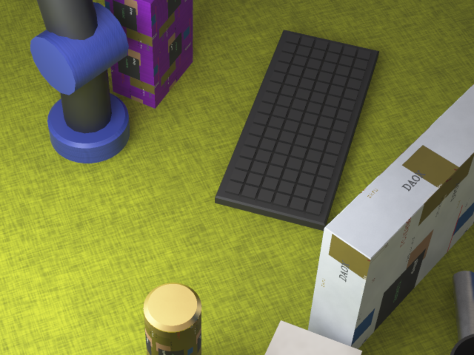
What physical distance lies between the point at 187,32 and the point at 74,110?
0.633 feet

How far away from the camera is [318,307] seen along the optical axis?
40.01 inches

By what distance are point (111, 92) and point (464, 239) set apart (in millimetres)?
470

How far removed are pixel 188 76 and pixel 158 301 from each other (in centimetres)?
44.9

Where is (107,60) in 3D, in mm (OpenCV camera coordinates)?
(-142, -128, 1105)

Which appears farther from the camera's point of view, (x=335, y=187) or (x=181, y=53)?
(x=181, y=53)

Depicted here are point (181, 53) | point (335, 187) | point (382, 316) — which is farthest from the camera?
point (181, 53)

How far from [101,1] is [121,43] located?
0.977 ft

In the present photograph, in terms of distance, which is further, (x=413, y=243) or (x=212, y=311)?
(x=212, y=311)

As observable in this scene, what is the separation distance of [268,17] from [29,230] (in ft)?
1.510

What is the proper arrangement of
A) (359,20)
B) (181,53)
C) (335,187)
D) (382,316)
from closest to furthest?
(382,316)
(335,187)
(181,53)
(359,20)

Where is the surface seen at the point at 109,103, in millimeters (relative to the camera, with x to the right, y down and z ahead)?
(-149, -86, 1179)

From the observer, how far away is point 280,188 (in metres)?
1.162

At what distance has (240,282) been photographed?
3.603 feet

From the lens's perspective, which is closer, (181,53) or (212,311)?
(212,311)

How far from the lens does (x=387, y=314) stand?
1069 mm

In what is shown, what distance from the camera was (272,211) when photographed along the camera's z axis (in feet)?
3.759

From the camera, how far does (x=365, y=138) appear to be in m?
1.239

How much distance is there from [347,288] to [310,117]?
33.1 centimetres

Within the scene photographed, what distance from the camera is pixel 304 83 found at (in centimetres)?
127.2

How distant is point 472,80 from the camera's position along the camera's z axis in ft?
4.298

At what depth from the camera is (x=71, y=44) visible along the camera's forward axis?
3.528 feet

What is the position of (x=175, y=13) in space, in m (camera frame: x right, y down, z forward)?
(-0.073, -0.195, 1.204)
